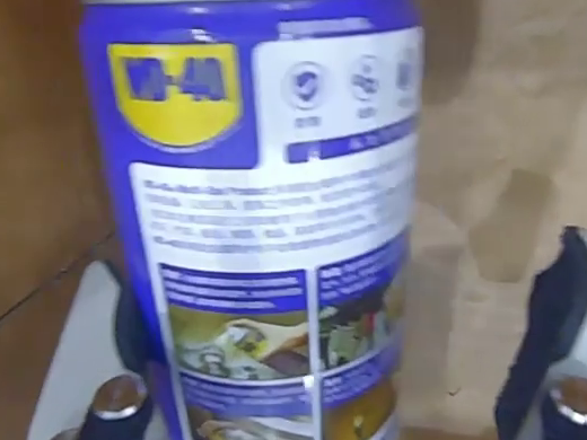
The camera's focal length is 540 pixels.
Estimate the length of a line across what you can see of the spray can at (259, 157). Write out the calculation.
Real size ≈ 5.2 cm
Edge pixels: (109, 188), (415, 125)
Size in pixels = √((415 − 109)² + (188 − 125)²) = 312 px
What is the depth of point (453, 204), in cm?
14.6
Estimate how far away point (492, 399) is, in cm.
17.2
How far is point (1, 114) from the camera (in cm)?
12.0
